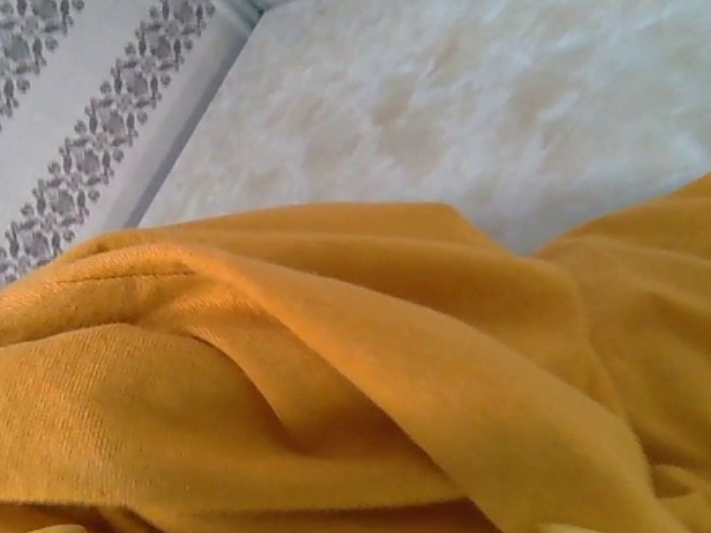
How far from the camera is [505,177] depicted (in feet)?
1.292

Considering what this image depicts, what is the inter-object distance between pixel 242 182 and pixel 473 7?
25.4cm

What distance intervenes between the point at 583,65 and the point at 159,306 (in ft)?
1.179

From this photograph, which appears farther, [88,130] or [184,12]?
[184,12]

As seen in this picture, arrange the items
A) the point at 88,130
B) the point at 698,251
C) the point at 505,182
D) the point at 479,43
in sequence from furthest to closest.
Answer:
the point at 88,130
the point at 479,43
the point at 505,182
the point at 698,251

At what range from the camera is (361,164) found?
19.77 inches

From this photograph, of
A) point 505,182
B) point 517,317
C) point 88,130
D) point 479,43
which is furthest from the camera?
point 88,130

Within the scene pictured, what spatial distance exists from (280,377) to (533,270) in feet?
0.292

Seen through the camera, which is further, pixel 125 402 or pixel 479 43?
pixel 479 43

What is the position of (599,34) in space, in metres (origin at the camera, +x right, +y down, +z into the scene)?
(0.147, -0.139, 0.408)

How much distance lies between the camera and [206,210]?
2.096ft

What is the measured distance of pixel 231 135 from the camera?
2.287ft

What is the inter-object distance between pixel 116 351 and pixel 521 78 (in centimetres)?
38.7

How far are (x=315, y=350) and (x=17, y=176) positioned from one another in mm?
730

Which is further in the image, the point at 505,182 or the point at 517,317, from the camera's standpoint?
the point at 505,182

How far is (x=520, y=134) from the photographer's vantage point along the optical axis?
40.7 cm

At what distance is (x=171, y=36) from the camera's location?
830 millimetres

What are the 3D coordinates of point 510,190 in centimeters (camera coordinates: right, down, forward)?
(9.0, -4.3, 38.5)

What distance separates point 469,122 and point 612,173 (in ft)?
0.406

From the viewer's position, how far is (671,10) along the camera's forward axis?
38.1cm

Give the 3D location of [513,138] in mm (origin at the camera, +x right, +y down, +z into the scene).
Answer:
(96, -77, 407)

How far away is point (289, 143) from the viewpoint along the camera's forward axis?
598mm

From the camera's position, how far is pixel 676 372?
0.697ft
